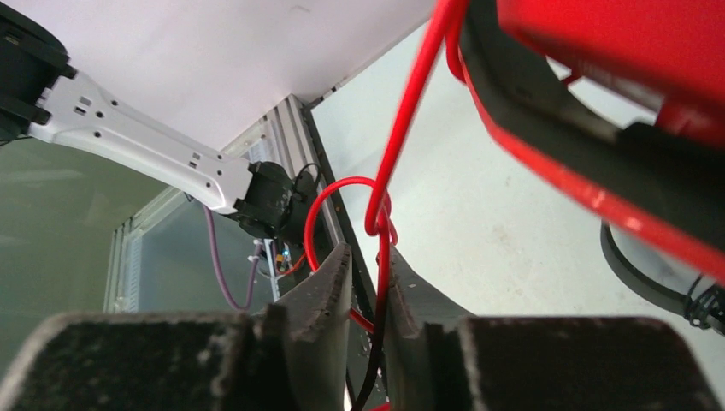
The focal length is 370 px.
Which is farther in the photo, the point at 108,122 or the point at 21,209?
the point at 21,209

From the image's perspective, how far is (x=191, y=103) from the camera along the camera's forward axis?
69.2 centimetres

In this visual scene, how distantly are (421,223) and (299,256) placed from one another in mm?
187

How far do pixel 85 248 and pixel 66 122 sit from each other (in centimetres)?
100.0

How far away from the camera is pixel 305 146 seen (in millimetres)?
647

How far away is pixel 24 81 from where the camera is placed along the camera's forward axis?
0.989 feet

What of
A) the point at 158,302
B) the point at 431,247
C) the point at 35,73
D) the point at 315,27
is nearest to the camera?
the point at 35,73

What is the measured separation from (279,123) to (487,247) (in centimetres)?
47.7

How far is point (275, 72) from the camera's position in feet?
2.276

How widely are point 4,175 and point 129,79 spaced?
540 mm

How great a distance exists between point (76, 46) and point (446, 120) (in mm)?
581

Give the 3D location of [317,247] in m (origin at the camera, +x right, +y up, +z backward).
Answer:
(-0.070, -0.061, -0.535)

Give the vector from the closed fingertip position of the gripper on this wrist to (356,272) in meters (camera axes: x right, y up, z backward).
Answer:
(-0.011, -0.072, -0.346)

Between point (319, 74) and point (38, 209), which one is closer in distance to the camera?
point (319, 74)

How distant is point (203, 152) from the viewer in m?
0.403

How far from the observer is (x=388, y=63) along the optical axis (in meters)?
0.623

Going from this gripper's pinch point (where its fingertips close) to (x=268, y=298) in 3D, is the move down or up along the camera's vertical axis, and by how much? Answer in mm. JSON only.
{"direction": "down", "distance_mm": 121}

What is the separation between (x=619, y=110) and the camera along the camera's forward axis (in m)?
0.396

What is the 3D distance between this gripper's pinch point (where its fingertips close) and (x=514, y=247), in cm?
29.8

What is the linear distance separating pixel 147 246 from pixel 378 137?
586 millimetres

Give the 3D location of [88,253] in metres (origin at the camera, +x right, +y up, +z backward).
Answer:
(-0.853, -0.147, -1.120)

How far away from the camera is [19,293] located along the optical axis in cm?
116.9

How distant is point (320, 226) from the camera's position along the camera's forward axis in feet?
1.793

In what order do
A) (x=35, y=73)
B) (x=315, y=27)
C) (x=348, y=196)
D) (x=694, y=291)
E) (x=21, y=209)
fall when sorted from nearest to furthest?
(x=694, y=291) < (x=35, y=73) < (x=348, y=196) < (x=315, y=27) < (x=21, y=209)

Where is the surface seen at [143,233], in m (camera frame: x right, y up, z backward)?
(-0.506, -0.062, -0.832)

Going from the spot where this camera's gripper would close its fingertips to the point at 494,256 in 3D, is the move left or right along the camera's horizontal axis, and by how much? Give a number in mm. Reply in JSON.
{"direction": "right", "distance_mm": 143}

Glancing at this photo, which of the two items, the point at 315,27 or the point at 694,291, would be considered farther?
the point at 315,27
